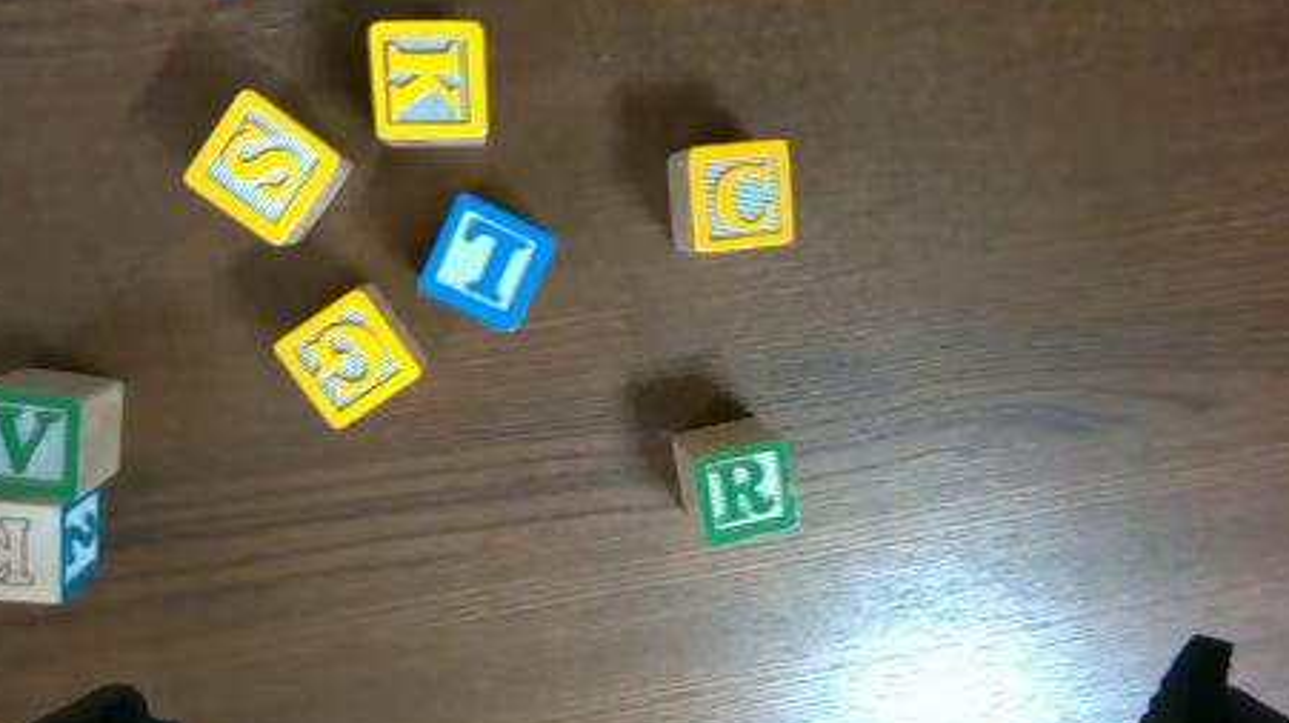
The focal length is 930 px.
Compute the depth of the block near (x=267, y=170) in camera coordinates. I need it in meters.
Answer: 0.251
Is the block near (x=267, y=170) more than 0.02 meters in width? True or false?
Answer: True
